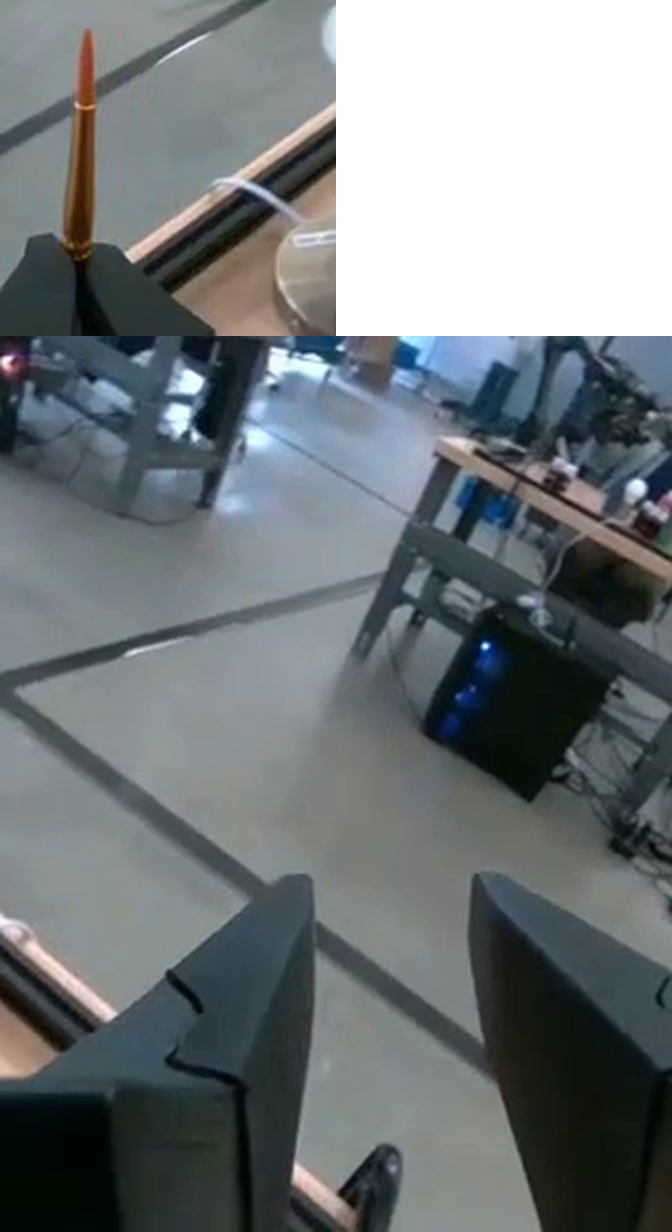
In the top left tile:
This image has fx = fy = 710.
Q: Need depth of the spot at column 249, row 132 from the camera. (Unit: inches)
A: Roughly 75.4 inches.
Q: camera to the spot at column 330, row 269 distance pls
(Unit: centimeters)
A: Roughly 41.2 centimeters.
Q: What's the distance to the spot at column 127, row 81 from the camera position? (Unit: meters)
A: Roughly 2.095 meters.
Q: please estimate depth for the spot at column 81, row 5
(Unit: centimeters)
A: Roughly 245.9 centimeters.
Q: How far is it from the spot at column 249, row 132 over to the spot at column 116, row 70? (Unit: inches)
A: Roughly 18.3 inches.
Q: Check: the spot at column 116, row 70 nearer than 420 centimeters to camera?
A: Yep.
